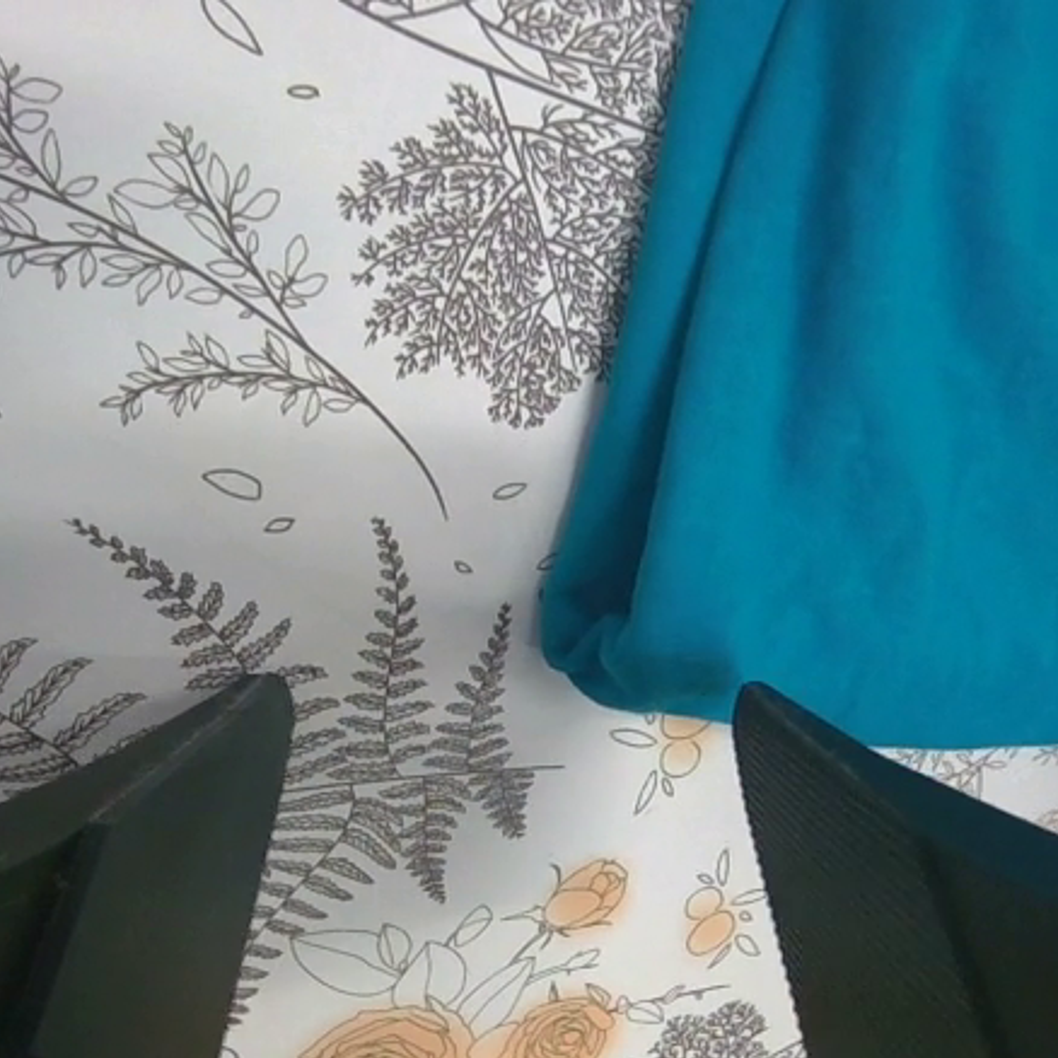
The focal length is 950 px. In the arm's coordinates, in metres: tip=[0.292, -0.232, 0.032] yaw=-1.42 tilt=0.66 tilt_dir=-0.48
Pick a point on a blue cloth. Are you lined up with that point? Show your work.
Blue cloth: pixel (948, 457)
Spot straight below the gripper: (464, 662)
Offset right in the image ≈ 0.079 m
Offset up in the image ≈ 0.035 m
Image right, in the arm's axes = (cos(yaw), sin(yaw)) = (cos(-1.42), sin(-1.42)) = (0.150, -0.989)
Image up, in the arm's axes = (-sin(yaw), cos(yaw)) = (0.989, 0.150)
Move = offset right · image right + offset up · image up = 0.079 · (0.150, -0.989) + 0.035 · (0.989, 0.150) = (0.046, -0.073) m
Goal = tip + move = (0.292, -0.232) + (0.046, -0.073) = (0.338, -0.305) m
Distance to move = √(0.046² + (-0.073)²) = 0.086 m
Lined up (within 0.02 m)? 0.086 ≥ 0.02, so no
